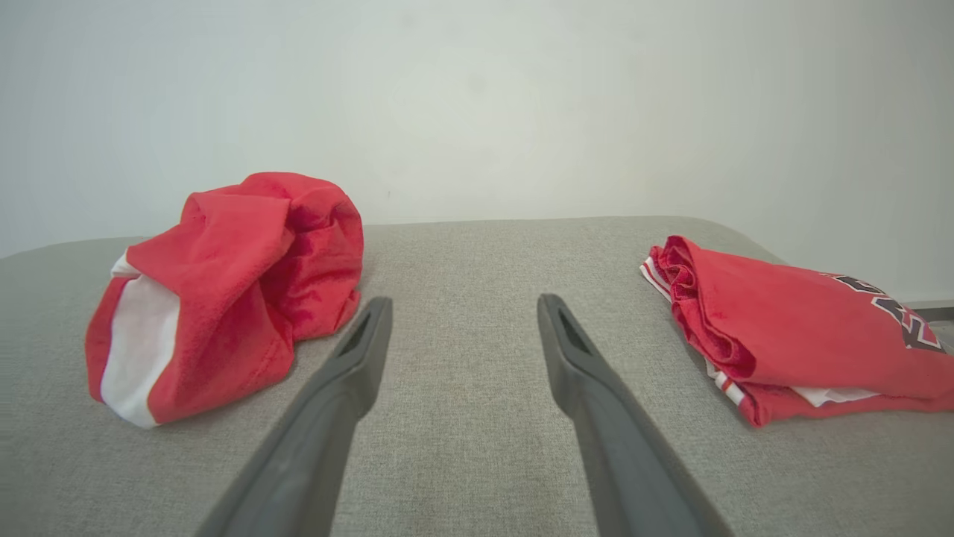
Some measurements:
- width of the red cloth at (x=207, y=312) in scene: 122 mm.
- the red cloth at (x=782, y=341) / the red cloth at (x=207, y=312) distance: 339 mm.
